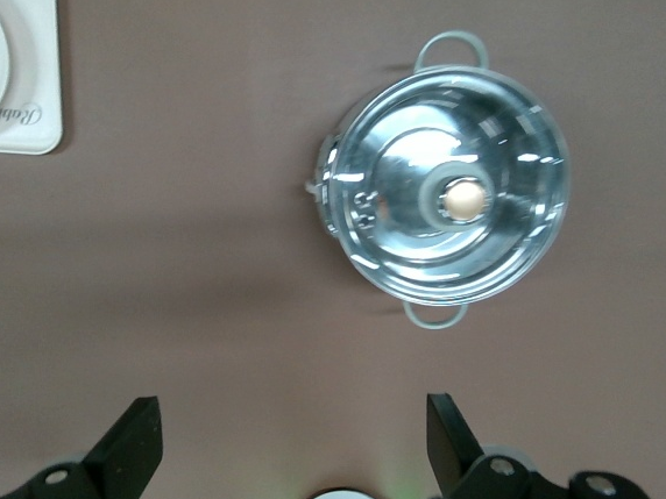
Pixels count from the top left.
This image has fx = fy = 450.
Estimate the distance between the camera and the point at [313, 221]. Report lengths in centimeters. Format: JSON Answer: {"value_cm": 58.9}
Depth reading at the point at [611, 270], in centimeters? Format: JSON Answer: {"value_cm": 61.9}
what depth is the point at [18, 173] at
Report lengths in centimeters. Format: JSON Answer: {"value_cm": 55.9}
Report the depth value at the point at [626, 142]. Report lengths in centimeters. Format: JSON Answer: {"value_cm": 57.9}
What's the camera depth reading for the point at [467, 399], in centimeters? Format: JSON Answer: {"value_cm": 65.7}
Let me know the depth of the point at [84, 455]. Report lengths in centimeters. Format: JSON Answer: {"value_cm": 65.5}
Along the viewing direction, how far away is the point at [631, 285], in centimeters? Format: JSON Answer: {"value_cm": 62.5}
